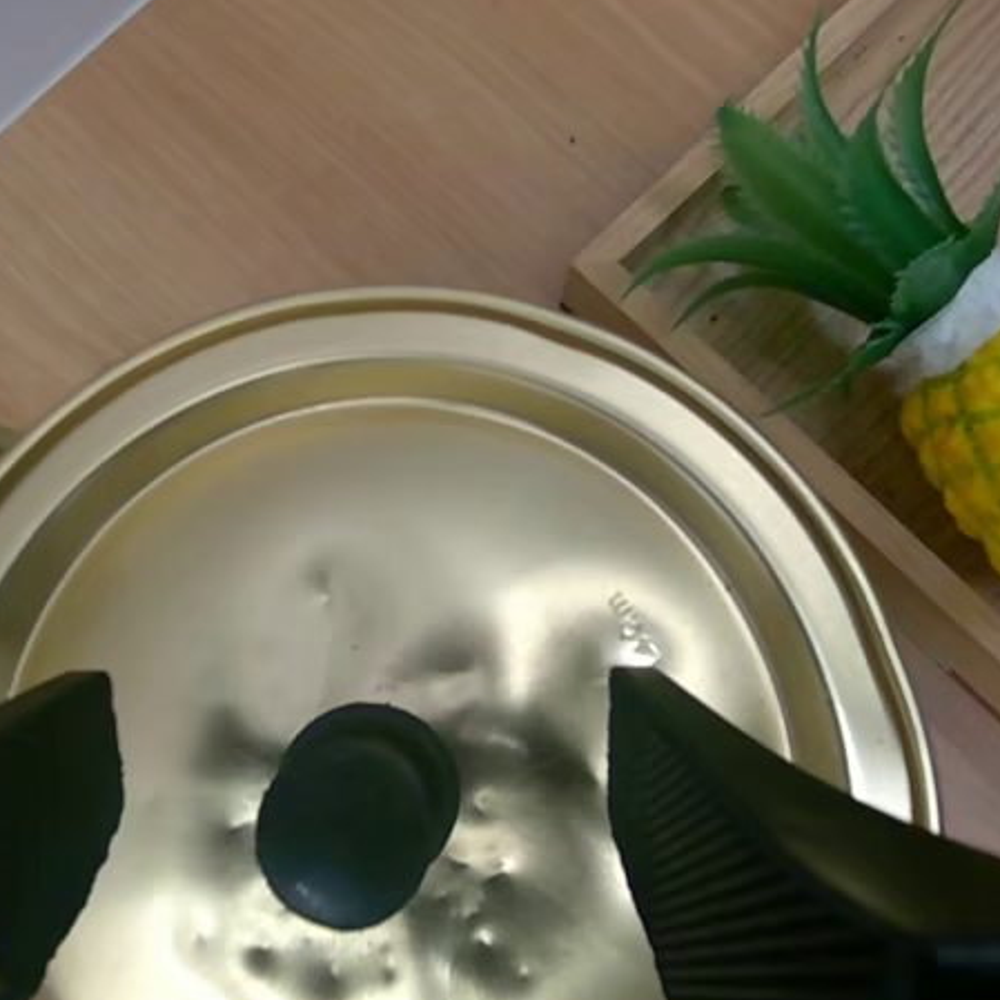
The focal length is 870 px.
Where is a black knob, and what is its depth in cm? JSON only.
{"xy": [361, 798], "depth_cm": 11.0}
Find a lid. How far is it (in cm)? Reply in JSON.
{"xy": [422, 504], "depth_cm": 14.7}
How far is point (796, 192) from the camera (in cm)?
17.0
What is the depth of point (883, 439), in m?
0.208
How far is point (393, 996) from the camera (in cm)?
13.1
